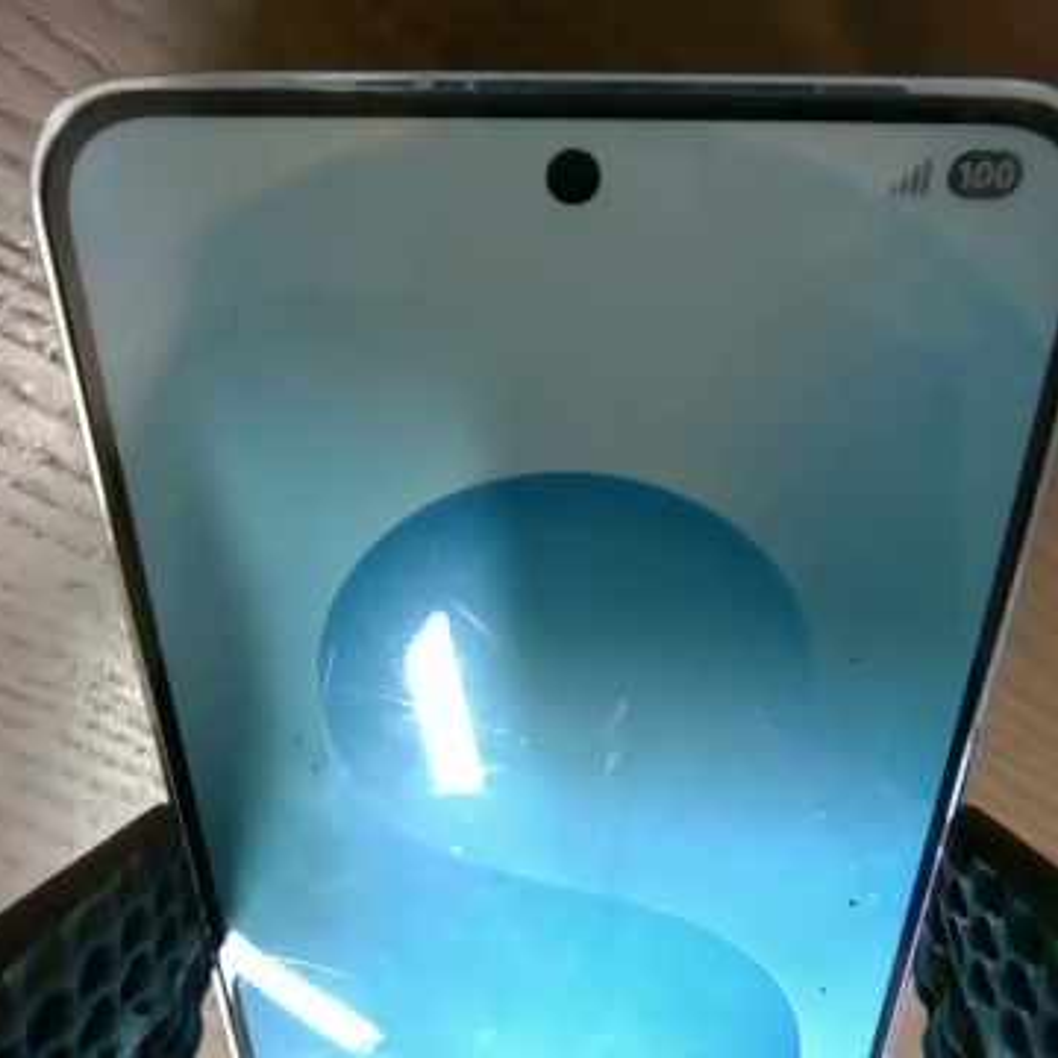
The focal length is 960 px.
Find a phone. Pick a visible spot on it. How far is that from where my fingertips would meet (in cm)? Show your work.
Where the fingertips would meet: pixel (541, 868), depth ~ 9.5 cm
Phone: pixel (574, 362), depth ~ 6.6 cm
Ahead = object depth - fingertip depth = 6.6 - 9.5 = -2.9 cm
Right of the fingertips ~ 0.3 cm
Down from the fingertips ~ -4.5 cm
Total distance = sqrt(ahead**2 + right**2 + down**2) = sqrt((-2.9)**2 + 0.3**2 + (-4.5)**2) = 5.4 cm
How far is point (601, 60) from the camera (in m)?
0.091
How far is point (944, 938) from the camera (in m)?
0.087
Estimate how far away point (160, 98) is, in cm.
6.0
